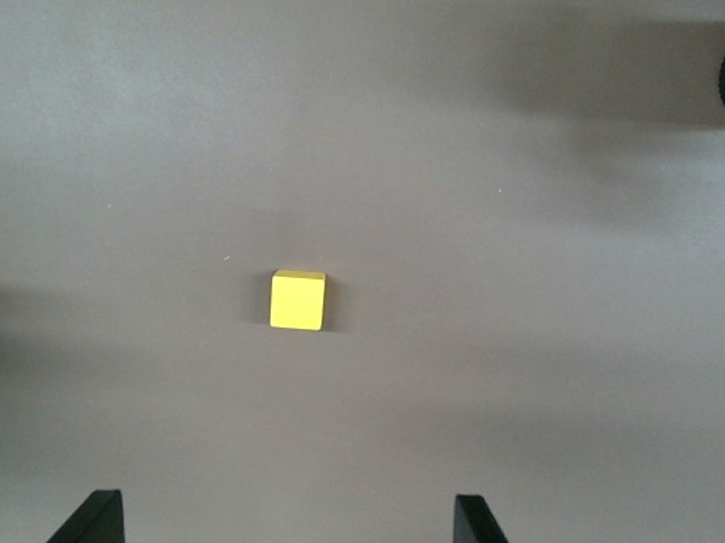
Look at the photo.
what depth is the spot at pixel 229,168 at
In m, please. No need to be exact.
It's about 0.56 m away.
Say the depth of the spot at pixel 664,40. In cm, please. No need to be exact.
Looks like 56 cm.
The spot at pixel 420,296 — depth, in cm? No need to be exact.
It's about 59 cm away.
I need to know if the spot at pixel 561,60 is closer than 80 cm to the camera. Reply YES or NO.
YES
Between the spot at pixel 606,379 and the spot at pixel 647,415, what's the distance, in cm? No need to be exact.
Approximately 6 cm.
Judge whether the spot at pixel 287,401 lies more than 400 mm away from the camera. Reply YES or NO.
YES
